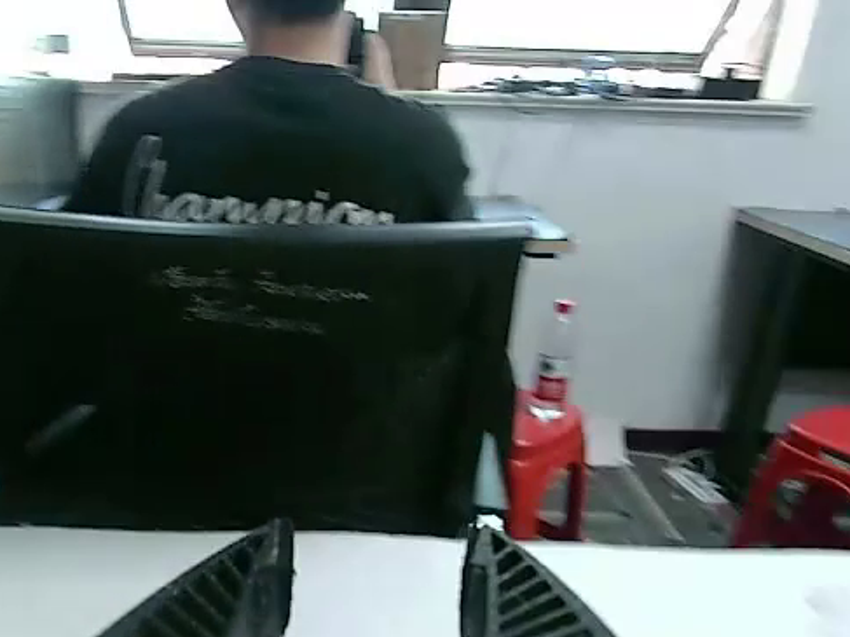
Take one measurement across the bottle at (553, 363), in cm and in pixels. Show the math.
Physical size ~ 21.4 cm
Edge pixels: (544, 421), (564, 300)
Size in the image = sqrt((564 - 544)**2 + (421 - 300)**2) = 123 px
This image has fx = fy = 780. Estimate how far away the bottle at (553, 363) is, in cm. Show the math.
Distance = focal length * physical size / size in the image = 780 * 21.4 / 123 = 135.7 cm
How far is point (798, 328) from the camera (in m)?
1.748
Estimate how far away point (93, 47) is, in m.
1.735
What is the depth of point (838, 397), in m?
1.809
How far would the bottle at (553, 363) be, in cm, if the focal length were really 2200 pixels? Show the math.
Distance = focal length * physical size / size in the image = 2200 * 21.4 / 123 = 382.8 cm
